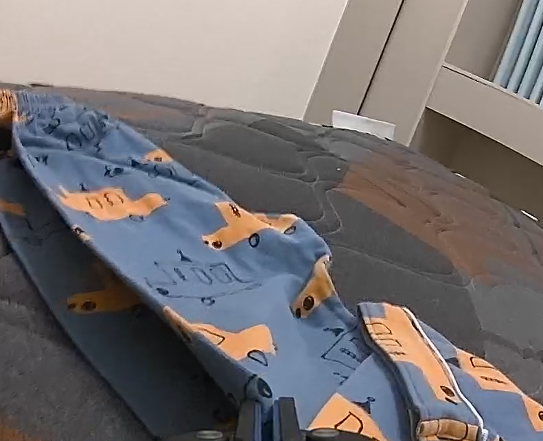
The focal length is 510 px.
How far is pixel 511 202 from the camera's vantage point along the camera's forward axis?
2.073 meters

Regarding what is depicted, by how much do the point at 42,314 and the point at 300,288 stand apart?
0.161 metres

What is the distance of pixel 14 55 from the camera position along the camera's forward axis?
135.8cm

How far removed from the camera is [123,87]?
1672 millimetres

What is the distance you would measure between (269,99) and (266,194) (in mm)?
1658

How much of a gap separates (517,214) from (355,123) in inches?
21.03

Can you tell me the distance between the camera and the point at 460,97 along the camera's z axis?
1871 mm

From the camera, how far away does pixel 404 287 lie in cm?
44.6

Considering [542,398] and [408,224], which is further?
[408,224]

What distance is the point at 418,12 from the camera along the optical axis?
6.400 ft

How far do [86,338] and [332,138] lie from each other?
0.947 metres

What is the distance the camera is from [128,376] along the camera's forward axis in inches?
8.34

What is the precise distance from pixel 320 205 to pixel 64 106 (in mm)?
309

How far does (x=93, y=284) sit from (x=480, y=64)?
90.30 inches

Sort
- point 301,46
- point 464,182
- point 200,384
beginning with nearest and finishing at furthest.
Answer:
point 200,384, point 464,182, point 301,46

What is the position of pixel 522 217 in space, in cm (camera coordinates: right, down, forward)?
(64.5, -2.5, 120.3)

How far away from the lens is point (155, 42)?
5.477ft

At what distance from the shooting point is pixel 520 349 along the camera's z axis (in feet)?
1.365

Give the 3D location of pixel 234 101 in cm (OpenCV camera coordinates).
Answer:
(-14.8, -48.7, 202.5)

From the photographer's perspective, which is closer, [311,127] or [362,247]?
[362,247]

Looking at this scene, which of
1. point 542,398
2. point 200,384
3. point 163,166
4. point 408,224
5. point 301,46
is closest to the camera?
point 200,384

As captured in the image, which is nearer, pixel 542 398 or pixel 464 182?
pixel 542 398

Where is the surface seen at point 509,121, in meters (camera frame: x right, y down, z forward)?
(0.890, -0.399, 1.754)
